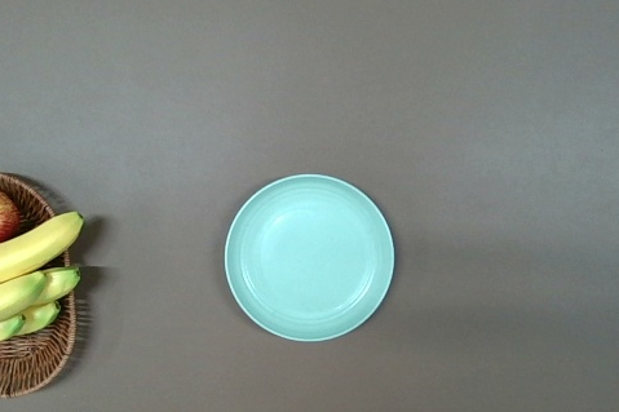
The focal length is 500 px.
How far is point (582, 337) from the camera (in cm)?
61.7
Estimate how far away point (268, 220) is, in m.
0.600
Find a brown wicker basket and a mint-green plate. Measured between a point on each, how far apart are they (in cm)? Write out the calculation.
Brown wicker basket: pixel (16, 367), depth ≈ 63.5 cm
Mint-green plate: pixel (309, 246), depth ≈ 60.8 cm
Offset across the image ≈ 40.3 cm
Depth offset = 63.5 - 60.8 = 2.7 cm
Straight-line distance = √(offset across the image² + depth offset²) = √(40.3² + 2.7²) = 40.4 cm
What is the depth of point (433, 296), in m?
0.615
